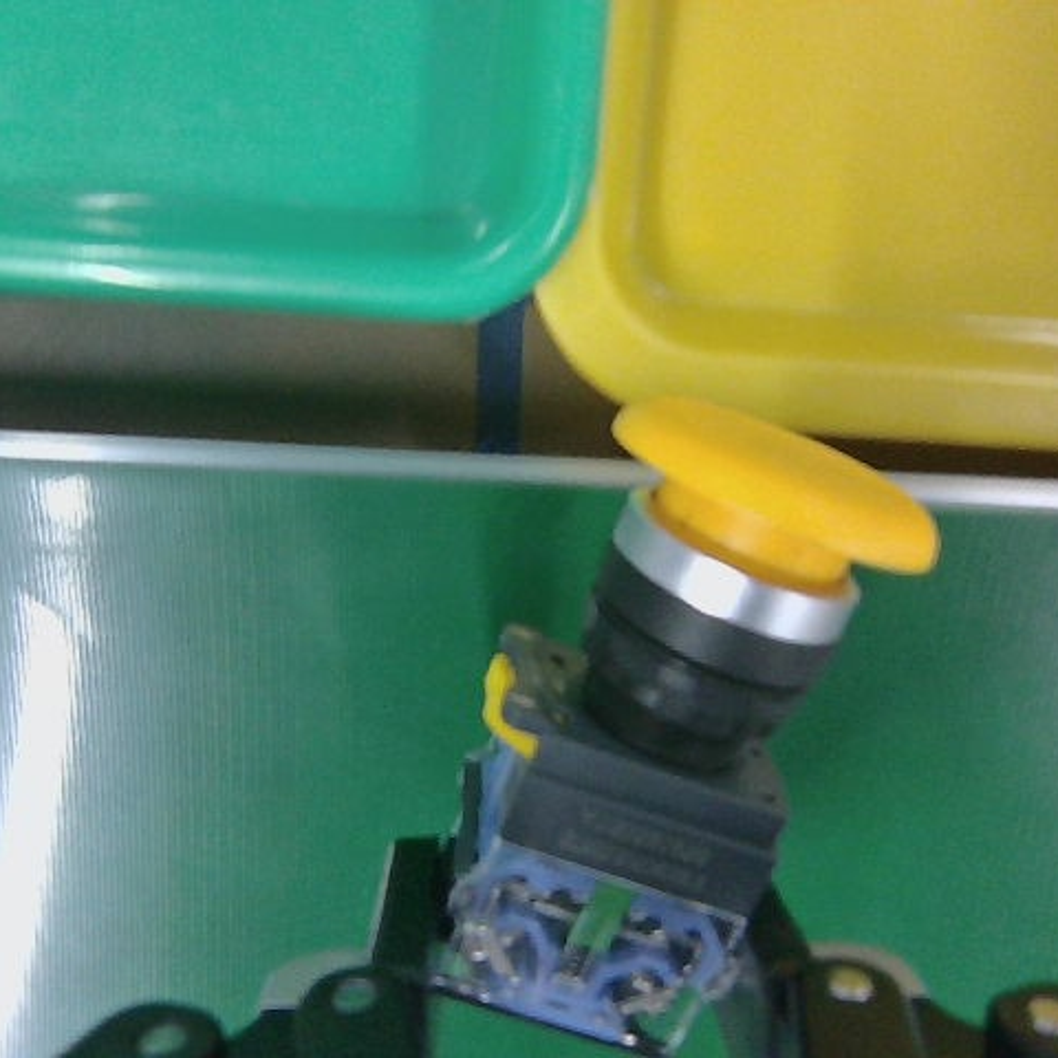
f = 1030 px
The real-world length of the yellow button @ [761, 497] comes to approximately 4.0 centimeters.
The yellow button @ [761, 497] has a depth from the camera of 12.0 centimeters.
